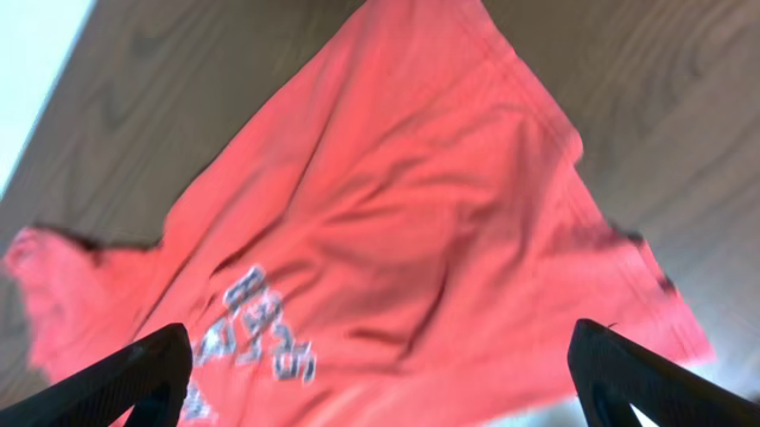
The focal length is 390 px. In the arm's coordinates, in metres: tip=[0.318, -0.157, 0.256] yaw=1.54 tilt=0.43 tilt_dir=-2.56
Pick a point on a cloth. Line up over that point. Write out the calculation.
Cloth: pixel (386, 259)
Where the gripper would land: (451, 227)
Error right in the picture ≈ -0.061 m
Error up in the picture ≈ -0.034 m
Picture right, in the arm's axes = (cos(yaw), sin(yaw)) = (cos(1.54), sin(1.54)) = (0.031, 1.000)
Picture up, in the arm's axes = (-sin(yaw), cos(yaw)) = (-1.000, 0.031)
Move = error right * picture right + error up * picture up = -0.061 * (0.031, 1.000) + (-0.034) * (-1.000, 0.031) = (0.032, -0.062) m
New position = tip + move = (0.318, -0.157) + (0.032, -0.062) = (0.350, -0.219) m
Distance to move = sqrt(0.032^2 + (-0.062)^2) = 0.070 m
Already lined up (within 0.02 m)? 0.070 >= 0.02, so no
